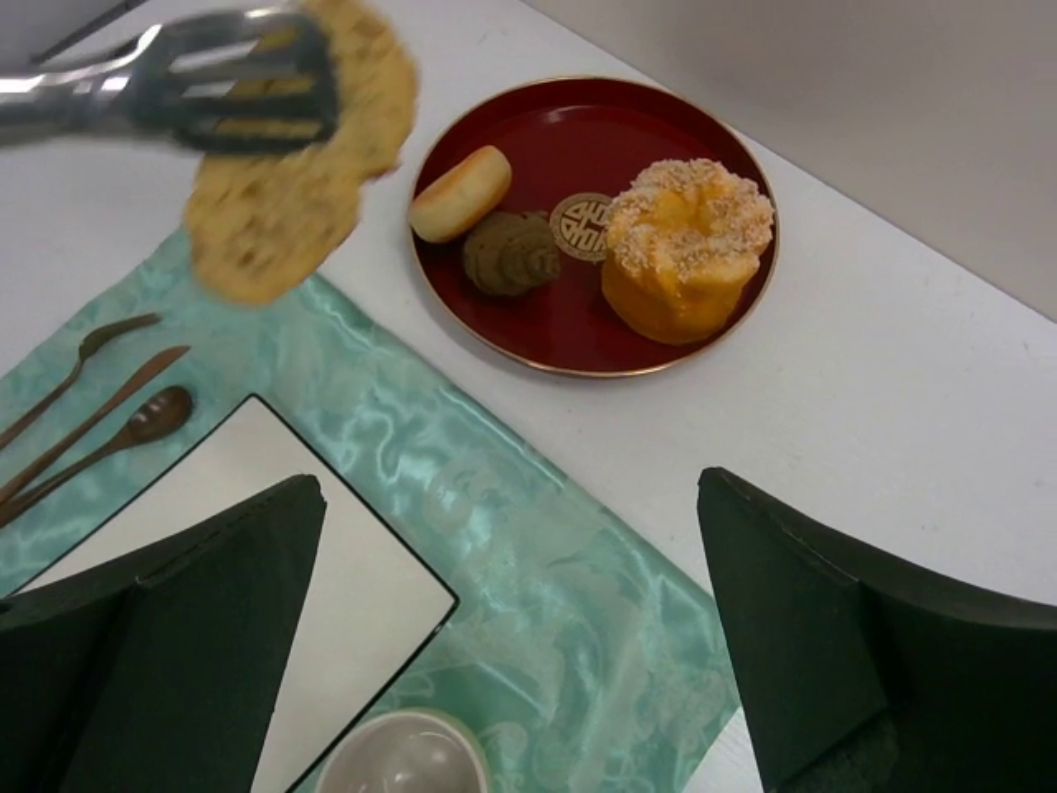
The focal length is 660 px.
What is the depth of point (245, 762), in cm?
11.2
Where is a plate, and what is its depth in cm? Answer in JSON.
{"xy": [578, 136], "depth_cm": 59.2}
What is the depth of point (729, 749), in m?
0.39
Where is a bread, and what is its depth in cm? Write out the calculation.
Pixel: (450, 207)
Edges: (415, 232), (509, 162)
Span in pixels = √((509 − 415)² + (232 − 162)²) = 117 px
Physical span ≈ 9.0 cm
Distance from the camera = focal length × physical span ÷ span in pixels = 660 × 9.0 ÷ 117 = 50.8 cm
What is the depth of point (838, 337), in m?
0.52
